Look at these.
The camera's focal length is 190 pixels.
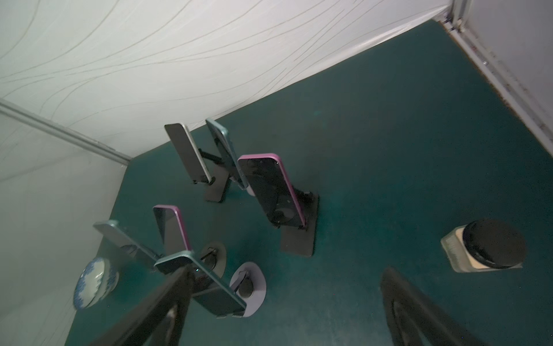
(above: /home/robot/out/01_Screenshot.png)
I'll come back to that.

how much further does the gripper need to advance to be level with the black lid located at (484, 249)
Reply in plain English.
The gripper's remaining advance to be level with the black lid located at (484, 249) is 6.9 cm.
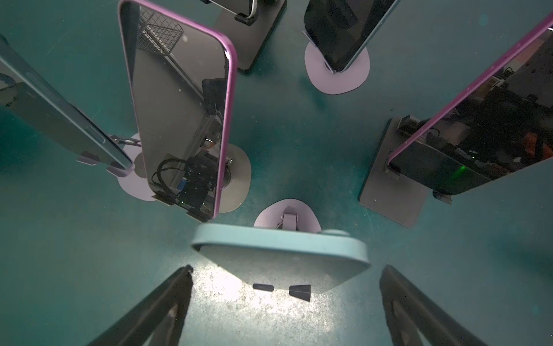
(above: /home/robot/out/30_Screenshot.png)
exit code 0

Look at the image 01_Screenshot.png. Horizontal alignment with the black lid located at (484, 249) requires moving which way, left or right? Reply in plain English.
The lateral correction needed for the black lid located at (484, 249) is to the right.
